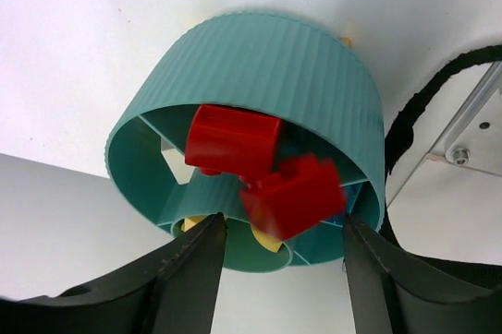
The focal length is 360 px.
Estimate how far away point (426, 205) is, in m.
0.320
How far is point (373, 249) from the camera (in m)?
0.103
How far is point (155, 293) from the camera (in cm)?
8.0
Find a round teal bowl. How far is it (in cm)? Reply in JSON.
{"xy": [302, 57], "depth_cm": 17.1}
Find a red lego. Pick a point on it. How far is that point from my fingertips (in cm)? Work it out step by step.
Where the fingertips would meet: at (282, 223), depth ≈ 14.9 cm
Red lego: at (287, 203), depth ≈ 14.4 cm
Ahead = object depth - fingertip depth = 14.4 - 14.9 = -0.5 cm
Right of the fingertips ≈ 0.2 cm
Down from the fingertips ≈ -0.9 cm
Total distance = √(ahead² + right² + down²) = √((-0.5)² + 0.2² + (-0.9)²) = 1.0 cm
